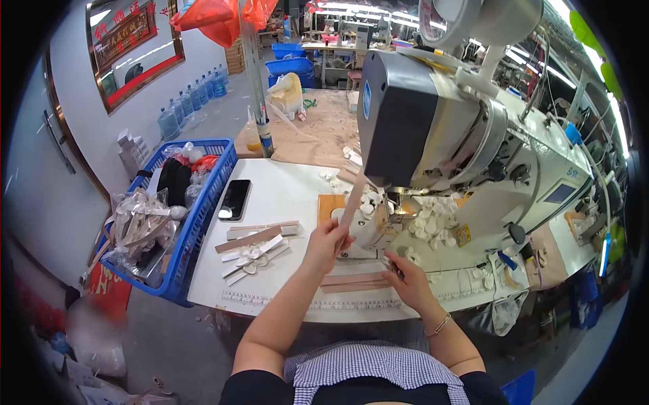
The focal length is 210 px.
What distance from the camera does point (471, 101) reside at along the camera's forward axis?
0.14m

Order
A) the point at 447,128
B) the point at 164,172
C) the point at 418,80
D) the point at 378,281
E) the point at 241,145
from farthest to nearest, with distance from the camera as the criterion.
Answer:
the point at 241,145 > the point at 164,172 > the point at 378,281 > the point at 447,128 > the point at 418,80

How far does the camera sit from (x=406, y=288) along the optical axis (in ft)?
1.11

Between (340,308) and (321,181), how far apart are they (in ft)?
1.25

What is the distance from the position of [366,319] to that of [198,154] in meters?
0.81

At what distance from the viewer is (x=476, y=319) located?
445mm

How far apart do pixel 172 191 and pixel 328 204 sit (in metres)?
0.51

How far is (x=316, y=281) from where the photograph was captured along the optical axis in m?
0.35

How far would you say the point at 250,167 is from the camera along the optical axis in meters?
0.69

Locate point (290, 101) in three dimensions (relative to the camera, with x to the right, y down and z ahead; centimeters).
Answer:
(-15.4, -48.1, 87.6)

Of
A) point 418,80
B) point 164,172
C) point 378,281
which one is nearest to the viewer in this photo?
point 418,80

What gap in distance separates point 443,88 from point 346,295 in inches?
16.64

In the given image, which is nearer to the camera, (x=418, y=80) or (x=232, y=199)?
(x=418, y=80)

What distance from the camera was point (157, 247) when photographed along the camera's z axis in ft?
1.51

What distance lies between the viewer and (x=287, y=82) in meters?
0.81

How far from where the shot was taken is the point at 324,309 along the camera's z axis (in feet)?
1.34

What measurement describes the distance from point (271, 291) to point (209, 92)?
12.017 feet

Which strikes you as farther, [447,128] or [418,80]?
[447,128]

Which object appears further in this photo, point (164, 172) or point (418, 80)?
point (164, 172)

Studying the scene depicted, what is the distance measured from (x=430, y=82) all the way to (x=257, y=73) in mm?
563

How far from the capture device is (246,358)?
0.26 m

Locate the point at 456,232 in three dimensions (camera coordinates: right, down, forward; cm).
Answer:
(38.3, 8.1, 50.6)

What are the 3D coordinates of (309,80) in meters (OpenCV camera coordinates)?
(-0.188, -1.655, 2.404)
